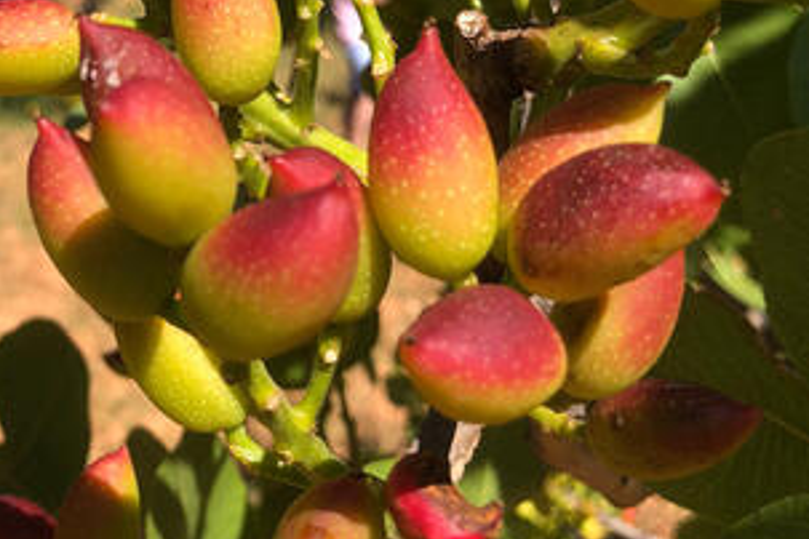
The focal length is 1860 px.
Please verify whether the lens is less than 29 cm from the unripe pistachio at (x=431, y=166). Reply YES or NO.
YES
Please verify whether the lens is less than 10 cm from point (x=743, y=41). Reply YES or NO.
NO
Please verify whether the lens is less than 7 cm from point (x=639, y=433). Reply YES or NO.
NO
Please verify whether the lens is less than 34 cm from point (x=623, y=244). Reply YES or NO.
YES
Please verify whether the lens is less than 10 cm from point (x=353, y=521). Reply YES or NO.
NO
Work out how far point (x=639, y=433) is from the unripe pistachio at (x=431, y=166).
approximately 31 mm
